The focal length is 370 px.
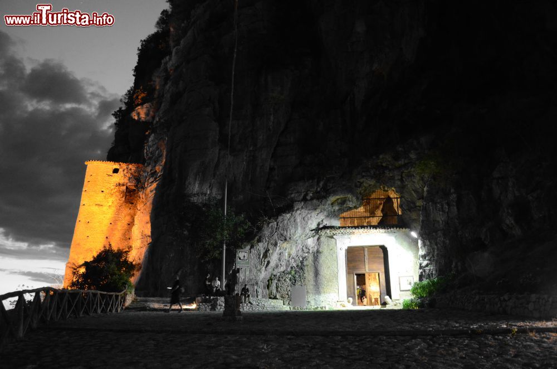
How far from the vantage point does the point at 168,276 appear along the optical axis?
2266cm

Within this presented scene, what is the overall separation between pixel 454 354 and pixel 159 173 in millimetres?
27185

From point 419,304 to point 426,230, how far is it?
4372 mm

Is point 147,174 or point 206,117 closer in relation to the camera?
point 206,117

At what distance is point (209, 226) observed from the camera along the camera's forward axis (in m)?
21.6

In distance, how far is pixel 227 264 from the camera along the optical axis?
21250mm

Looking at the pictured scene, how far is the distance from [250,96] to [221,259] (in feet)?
38.7

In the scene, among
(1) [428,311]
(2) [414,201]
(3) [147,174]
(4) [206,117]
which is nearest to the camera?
(1) [428,311]

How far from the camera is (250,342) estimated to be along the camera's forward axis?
6.44 m

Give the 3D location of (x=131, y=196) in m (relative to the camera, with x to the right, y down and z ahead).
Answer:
(-13.85, 1.13, 34.66)

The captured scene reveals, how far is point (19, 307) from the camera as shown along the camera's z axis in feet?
23.8

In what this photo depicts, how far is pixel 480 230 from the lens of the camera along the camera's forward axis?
15500 millimetres

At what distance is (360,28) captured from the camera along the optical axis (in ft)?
80.0

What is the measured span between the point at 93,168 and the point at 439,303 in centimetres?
3136

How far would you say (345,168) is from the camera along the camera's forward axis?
2280 cm

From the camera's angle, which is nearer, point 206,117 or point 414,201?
point 414,201

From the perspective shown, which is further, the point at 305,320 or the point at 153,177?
the point at 153,177

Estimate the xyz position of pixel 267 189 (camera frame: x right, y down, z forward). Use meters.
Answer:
(-0.70, 0.34, 23.75)

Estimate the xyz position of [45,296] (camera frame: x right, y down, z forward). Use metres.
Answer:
(-5.71, 2.75, 9.02)

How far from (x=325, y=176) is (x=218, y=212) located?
22.5 ft

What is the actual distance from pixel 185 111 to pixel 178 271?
1158cm

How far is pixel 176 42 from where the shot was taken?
3353cm

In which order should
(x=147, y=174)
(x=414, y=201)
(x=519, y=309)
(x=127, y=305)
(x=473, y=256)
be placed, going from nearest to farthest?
(x=519, y=309) → (x=473, y=256) → (x=127, y=305) → (x=414, y=201) → (x=147, y=174)
